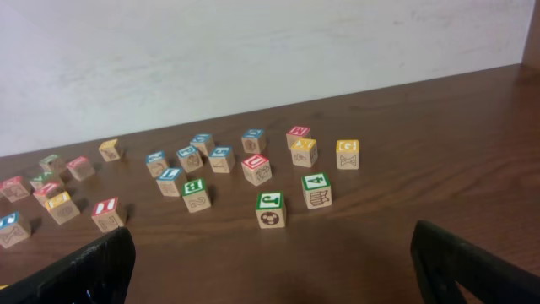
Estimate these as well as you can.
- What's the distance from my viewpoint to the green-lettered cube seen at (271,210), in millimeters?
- 307 mm
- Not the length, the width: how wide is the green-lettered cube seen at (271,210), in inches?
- 1.3 in
